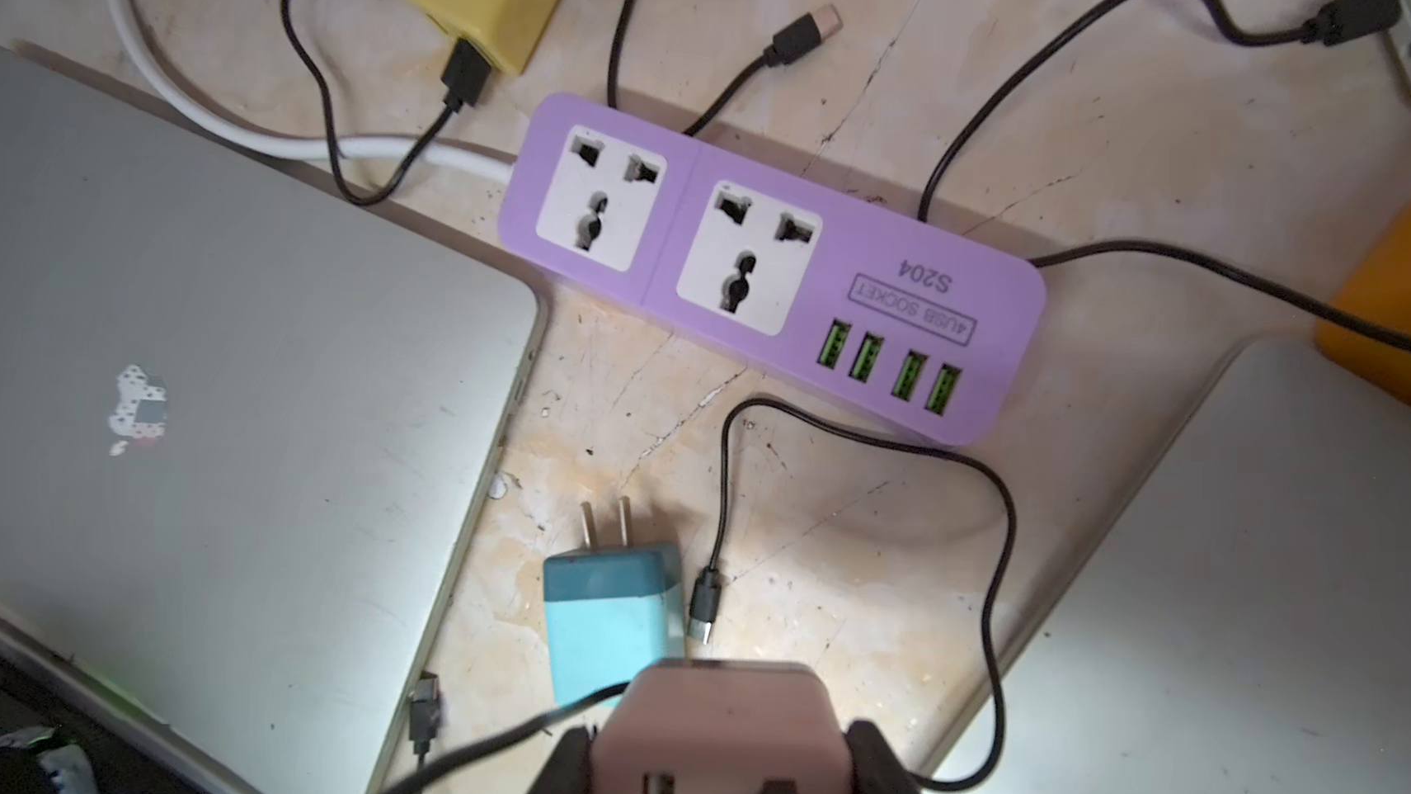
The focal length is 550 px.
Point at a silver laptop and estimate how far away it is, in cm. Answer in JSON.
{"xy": [223, 375], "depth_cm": 22.1}
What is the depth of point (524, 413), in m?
0.208
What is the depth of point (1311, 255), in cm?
15.7
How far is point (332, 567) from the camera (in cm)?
21.2
